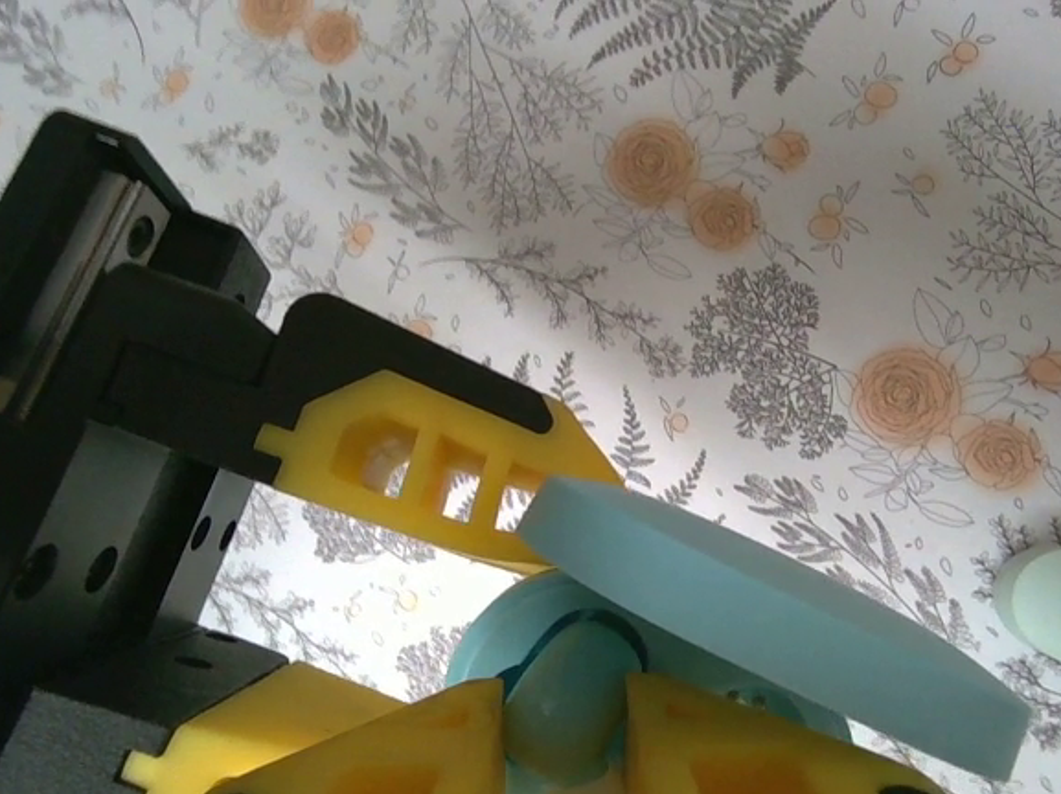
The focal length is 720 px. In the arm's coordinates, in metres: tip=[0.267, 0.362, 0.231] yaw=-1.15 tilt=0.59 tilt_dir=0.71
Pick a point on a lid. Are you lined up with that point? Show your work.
Lid: at (723, 592)
Where the gripper would land: (564, 710)
Gap right in the picture ≈ 0.021 m
Gap up in the picture ≈ 0.017 m
Picture right, in the arm's axes = (cos(yaw), sin(yaw)) = (cos(-1.15), sin(-1.15)) = (0.408, -0.913)
Picture up, in the arm's axes = (-sin(yaw), cos(yaw)) = (0.913, 0.408)
Move = gap right × picture right + gap up × picture up = 0.021 × (0.408, -0.913) + 0.017 × (0.913, 0.408) = (0.024, -0.012) m
New position = tip + move = (0.267, 0.362) + (0.024, -0.012) = (0.291, 0.350) m
Distance to move = √(0.024² + (-0.012)²) = 0.027 m
Lined up (within 0.02 m)? 0.027 ≥ 0.02, so no
